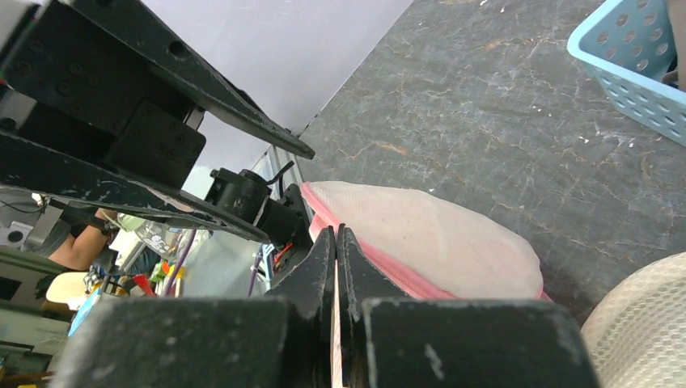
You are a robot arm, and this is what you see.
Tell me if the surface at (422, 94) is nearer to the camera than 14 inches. No
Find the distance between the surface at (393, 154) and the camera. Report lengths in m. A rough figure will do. 0.47 metres
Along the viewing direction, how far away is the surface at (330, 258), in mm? 107 millimetres
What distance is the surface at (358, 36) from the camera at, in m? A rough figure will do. 0.72 metres
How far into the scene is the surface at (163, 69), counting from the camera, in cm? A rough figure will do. 16 centimetres
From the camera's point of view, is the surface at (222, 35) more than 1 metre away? No
